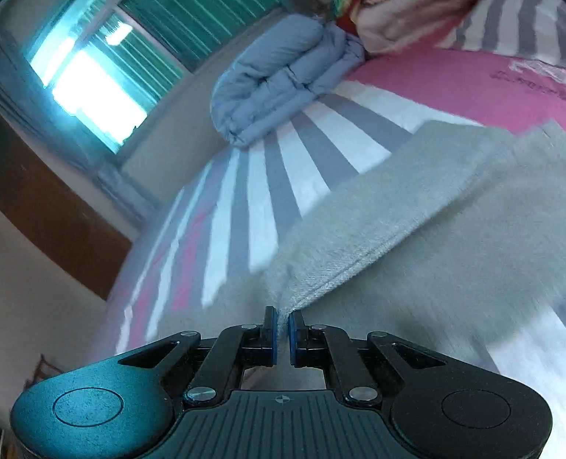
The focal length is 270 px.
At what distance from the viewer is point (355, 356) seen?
72mm

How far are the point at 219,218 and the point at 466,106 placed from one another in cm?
53.4

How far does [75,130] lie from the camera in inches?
51.42

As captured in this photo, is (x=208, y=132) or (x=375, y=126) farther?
(x=208, y=132)

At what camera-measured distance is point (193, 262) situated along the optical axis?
556mm

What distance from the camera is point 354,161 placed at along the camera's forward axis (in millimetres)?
393

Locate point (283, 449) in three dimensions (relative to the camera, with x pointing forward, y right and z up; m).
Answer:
(0.038, 0.000, -0.040)

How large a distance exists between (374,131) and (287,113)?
42.0 centimetres

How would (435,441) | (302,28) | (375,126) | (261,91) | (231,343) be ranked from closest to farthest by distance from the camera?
(435,441), (231,343), (375,126), (302,28), (261,91)

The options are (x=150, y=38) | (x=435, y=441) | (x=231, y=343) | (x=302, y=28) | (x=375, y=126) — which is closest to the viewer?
(x=435, y=441)

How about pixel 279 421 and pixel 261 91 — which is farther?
pixel 261 91

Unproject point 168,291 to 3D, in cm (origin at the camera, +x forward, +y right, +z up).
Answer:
(55.6, -25.4, -13.4)

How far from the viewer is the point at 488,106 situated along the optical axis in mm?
265

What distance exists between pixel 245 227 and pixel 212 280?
114mm

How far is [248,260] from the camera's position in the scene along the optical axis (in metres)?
0.408

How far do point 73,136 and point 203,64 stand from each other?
36.79 inches

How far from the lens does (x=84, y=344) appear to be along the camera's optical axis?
1.689 meters

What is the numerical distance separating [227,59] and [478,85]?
1396 millimetres

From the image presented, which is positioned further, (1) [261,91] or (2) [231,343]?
(1) [261,91]

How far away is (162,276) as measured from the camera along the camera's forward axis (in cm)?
64.3

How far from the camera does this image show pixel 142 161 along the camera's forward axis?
153.2 centimetres

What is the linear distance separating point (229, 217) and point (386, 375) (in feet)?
1.746

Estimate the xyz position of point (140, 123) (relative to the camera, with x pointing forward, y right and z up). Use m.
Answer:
(1.441, -0.879, 0.673)
